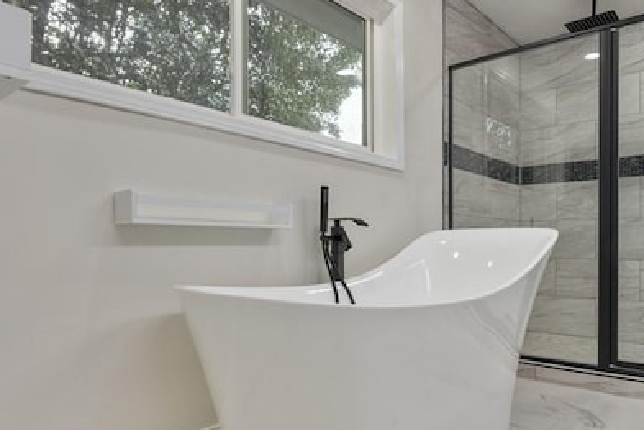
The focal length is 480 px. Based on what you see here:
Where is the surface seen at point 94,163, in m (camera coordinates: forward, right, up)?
(1.51, -0.64, 0.14)

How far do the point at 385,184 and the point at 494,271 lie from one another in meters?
0.71

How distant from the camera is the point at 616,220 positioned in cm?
233

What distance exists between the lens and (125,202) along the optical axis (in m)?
1.50

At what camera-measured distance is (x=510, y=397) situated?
1.68m

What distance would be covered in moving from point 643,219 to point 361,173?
165 centimetres

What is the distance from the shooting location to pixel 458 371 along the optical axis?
4.51ft

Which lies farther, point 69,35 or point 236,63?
point 236,63

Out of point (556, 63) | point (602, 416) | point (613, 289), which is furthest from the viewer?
point (556, 63)

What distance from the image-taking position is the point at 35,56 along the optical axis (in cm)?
155

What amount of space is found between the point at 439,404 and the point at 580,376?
1435 millimetres

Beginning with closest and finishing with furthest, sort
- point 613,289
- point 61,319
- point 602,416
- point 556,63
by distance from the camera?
point 61,319 → point 602,416 → point 613,289 → point 556,63

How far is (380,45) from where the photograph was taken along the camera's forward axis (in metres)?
2.63

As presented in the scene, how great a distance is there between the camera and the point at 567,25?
3.17m

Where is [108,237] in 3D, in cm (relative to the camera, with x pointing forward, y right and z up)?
(151, -61, -7)

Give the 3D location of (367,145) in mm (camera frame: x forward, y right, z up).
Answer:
(2559, 258, 363)

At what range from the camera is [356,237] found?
2.27 m

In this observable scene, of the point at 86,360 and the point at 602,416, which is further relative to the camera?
the point at 602,416

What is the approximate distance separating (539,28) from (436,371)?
3.10m

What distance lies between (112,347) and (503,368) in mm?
1281

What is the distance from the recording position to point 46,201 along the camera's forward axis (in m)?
1.42

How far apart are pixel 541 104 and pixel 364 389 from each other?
2653mm
